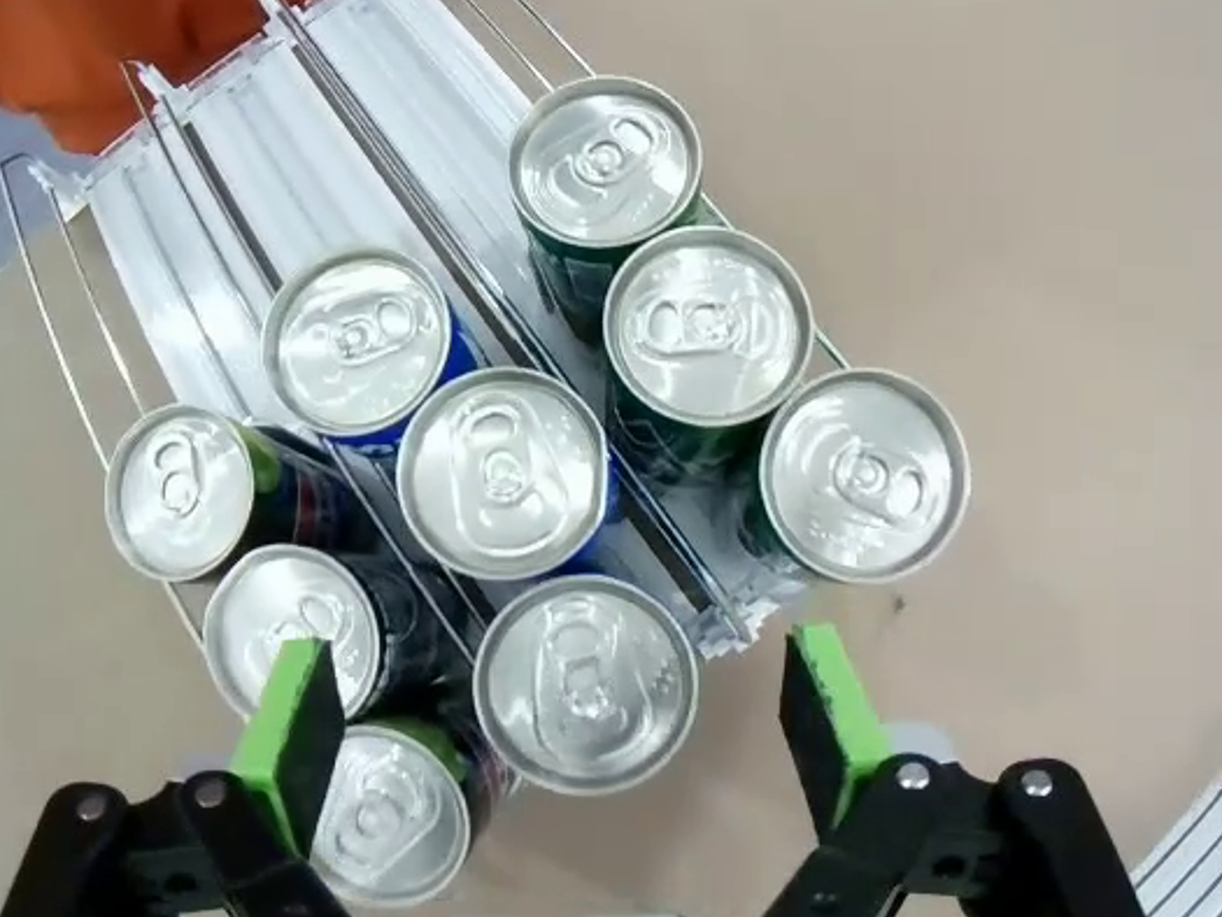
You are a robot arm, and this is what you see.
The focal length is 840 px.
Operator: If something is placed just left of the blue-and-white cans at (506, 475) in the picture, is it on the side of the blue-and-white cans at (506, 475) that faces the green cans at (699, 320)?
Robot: No
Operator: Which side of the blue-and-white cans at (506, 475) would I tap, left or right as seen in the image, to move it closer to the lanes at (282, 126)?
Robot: Right
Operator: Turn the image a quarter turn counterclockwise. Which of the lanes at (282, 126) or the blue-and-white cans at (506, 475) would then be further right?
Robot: The blue-and-white cans
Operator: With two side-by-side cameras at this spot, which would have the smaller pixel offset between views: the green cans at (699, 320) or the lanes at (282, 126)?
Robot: The lanes
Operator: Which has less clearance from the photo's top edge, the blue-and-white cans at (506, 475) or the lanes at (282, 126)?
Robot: The lanes
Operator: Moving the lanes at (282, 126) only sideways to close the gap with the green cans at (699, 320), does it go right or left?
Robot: Right
